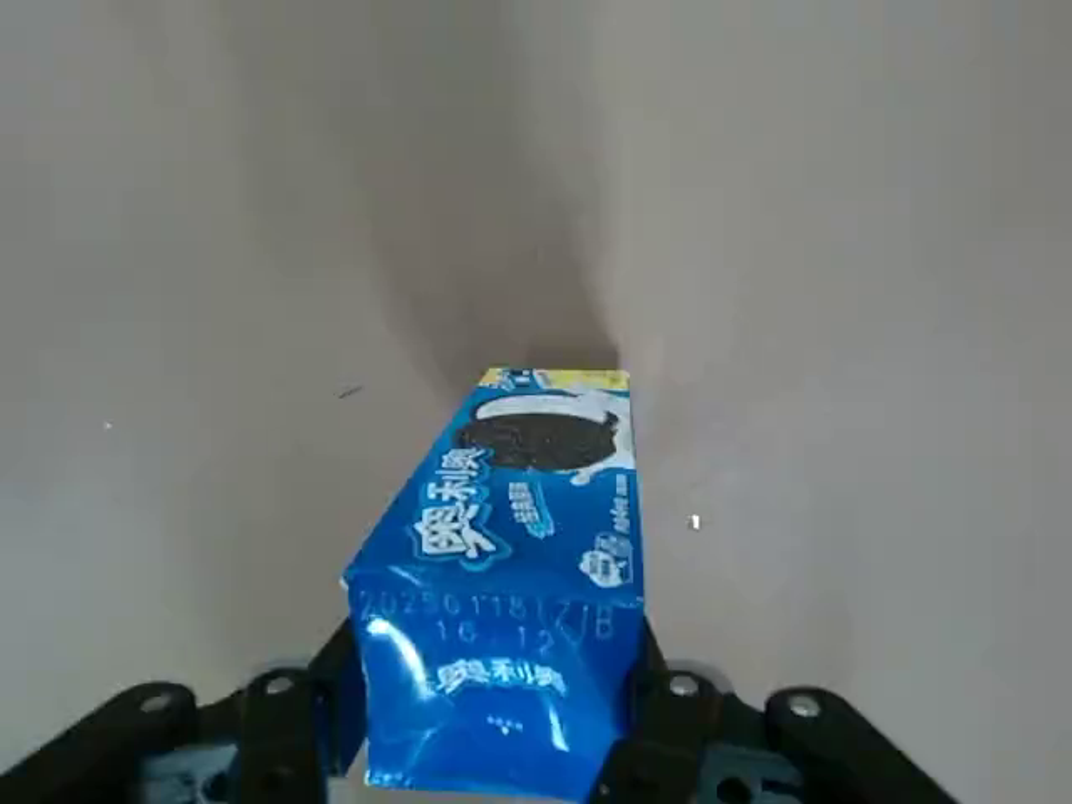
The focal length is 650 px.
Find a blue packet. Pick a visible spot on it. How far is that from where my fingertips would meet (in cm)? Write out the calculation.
Where the fingertips would meet: pixel (504, 622), depth: about 15.6 cm
Blue packet: pixel (493, 585), depth: about 11.0 cm
Ahead = object depth - fingertip depth = 11.0 - 15.6 = -4.6 cm
Right of the fingertips: about 0.1 cm
Down from the fingertips: about -2.1 cm
Straight-line distance = sqrt(ahead^2 + right^2 + down^2) = sqrt((-4.6)^2 + 0.1^2 + (-2.1)^2) = 5.1 cm
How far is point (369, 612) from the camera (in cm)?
11.4
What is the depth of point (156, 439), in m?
0.320
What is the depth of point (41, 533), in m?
0.345
